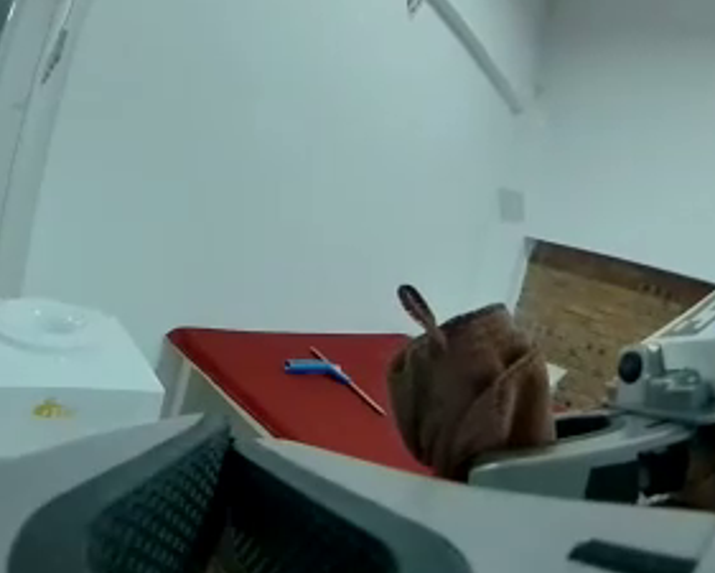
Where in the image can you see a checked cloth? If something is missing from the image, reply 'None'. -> None
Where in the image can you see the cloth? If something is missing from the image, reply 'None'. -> (477, 390)
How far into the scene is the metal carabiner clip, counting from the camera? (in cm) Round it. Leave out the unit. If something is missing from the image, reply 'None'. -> None
